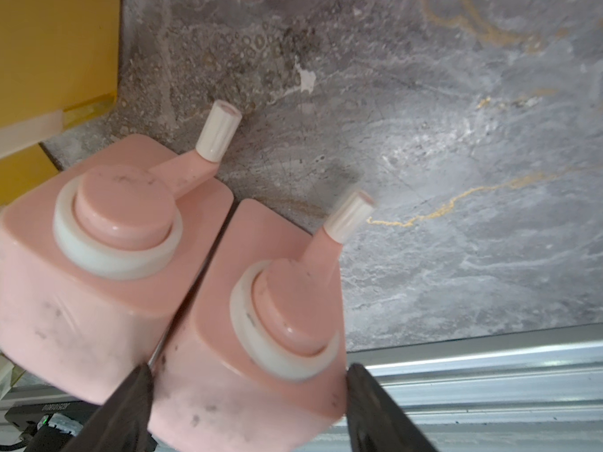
**Please tell me the depth of the spot at pixel [368, 389] as seen from the camera. Use meters. A rough figure will do. Digits only.**
0.09

**Find the distance between the spot at pixel [526, 33] and the camera. Use meters. A rough figure will do. Digits only.**
0.10

**The spot at pixel [501, 246] — depth? Use meters. A rough figure will do. Digits only.**
0.14

